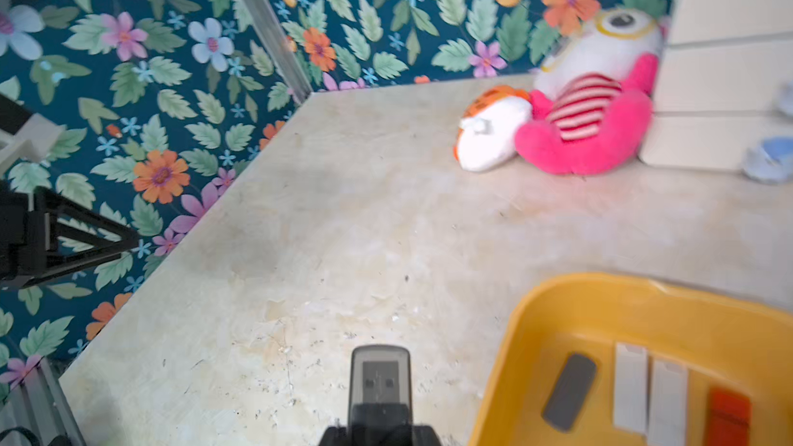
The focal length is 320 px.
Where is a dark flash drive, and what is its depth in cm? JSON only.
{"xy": [575, 380], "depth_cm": 24.3}
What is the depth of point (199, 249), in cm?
58.0
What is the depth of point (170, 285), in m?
0.55
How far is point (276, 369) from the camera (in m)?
0.36
